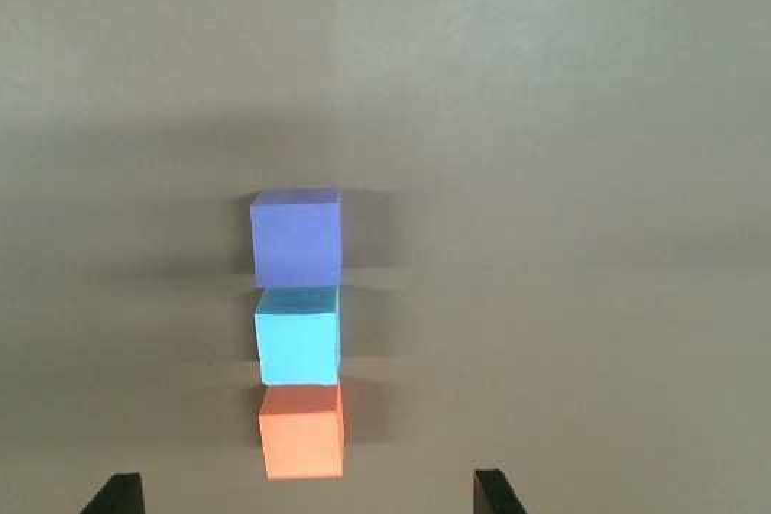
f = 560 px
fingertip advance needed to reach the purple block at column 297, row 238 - 0.23 metres
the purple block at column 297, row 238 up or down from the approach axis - up
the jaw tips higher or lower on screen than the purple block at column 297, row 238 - lower
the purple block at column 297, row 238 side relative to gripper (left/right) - left
